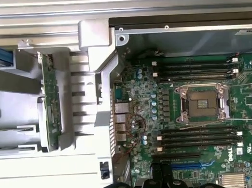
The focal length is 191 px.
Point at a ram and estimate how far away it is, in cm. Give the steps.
Location: (51, 103)
Endpoints: (47, 55), (55, 149)
Span in the image = sqrt((55 - 47)^2 + (149 - 55)^2) = 94 px
Real span ≈ 16.1 cm
Depth = focal length * real span / span in the image = 191 * 16.1 / 94 = 32.7 cm
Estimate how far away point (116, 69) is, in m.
0.270
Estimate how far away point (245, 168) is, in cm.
36.4
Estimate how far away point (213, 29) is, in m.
0.210
